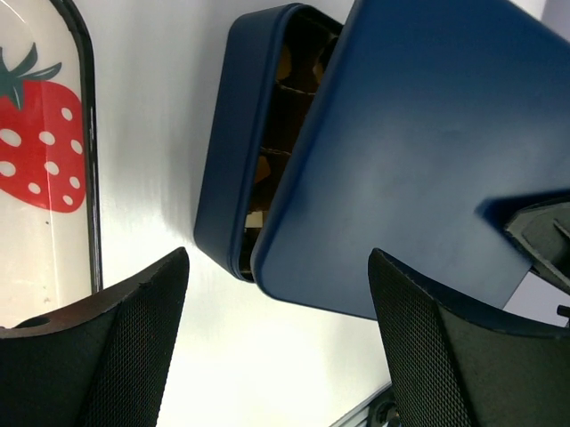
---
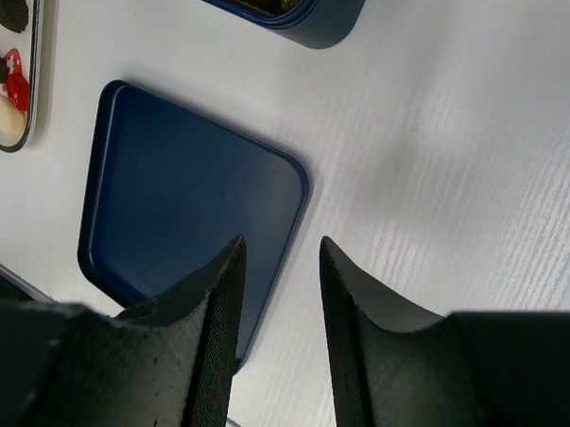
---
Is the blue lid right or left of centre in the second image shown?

left

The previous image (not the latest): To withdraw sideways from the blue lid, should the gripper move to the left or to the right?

left

